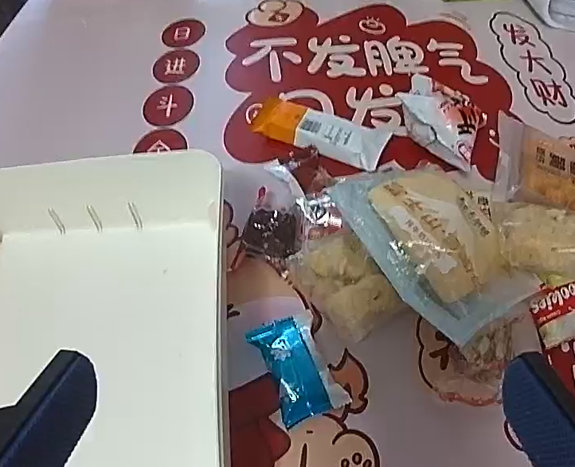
How far back from the lens is point column 536, row 249?
1) 342 millimeters 2) 737 millimeters 3) 1587 millimeters 4) 159 millimeters
Answer:
1)
How far are point column 455, row 373 and point column 134, row 394 from each other?
1) 243 millimeters 2) 173 millimeters 3) 124 millimeters
Answer:
1)
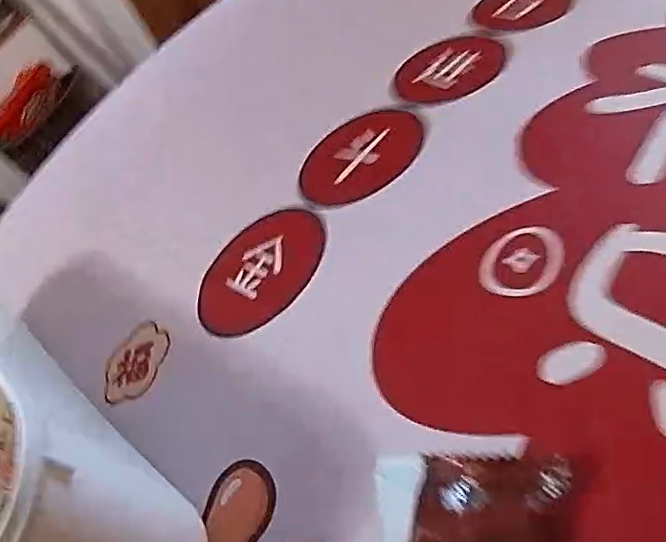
How far back from the lens is point column 305, row 259?
1) 135 millimeters 2) 236 millimeters
Answer:
2)
How far are point column 190, row 388 and point column 218, row 341 from each other?
1) 21 millimeters 2) 34 millimeters 3) 53 millimeters 4) 84 millimeters
Answer:
1)
